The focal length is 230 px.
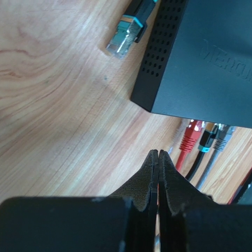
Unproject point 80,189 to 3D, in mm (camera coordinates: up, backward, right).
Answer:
(-46, -173, -32)

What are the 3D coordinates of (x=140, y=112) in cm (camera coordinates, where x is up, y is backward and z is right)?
(1.0, -17.4, 1.1)

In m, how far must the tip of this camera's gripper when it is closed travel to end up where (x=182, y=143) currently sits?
0.063

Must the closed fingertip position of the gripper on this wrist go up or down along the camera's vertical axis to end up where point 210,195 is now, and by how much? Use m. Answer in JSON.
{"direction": "down", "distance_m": 0.076}

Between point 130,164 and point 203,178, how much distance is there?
11.2 centimetres

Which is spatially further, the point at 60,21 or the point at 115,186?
the point at 115,186

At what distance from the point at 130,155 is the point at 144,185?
100mm

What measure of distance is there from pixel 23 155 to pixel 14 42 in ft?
0.204

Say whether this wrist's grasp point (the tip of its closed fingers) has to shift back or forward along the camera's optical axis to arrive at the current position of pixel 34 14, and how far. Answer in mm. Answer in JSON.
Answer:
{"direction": "back", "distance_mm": 33}

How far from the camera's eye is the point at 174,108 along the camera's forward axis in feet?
0.512

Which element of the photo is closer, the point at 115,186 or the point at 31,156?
the point at 31,156

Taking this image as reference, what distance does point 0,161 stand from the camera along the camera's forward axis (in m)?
0.135

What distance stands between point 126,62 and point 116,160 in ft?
0.247

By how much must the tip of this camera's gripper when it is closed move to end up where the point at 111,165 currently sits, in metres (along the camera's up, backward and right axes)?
(-0.010, -0.033, -0.033)

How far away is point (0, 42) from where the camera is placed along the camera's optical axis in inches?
4.45

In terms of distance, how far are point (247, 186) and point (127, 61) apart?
343mm

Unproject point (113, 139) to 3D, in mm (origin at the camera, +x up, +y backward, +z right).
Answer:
(-10, -171, -8)

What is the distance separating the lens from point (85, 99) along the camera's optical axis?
14.6cm

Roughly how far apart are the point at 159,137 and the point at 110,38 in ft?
0.306

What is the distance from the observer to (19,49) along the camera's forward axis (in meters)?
0.118

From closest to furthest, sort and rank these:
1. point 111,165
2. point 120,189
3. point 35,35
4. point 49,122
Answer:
point 120,189 < point 35,35 < point 49,122 < point 111,165

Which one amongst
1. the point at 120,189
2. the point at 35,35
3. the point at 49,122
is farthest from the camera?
the point at 49,122

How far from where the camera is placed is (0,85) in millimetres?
120

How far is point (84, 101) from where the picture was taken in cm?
14.6

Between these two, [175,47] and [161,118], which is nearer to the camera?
[175,47]

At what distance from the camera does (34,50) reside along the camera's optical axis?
12.1cm

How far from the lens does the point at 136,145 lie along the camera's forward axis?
0.613ft
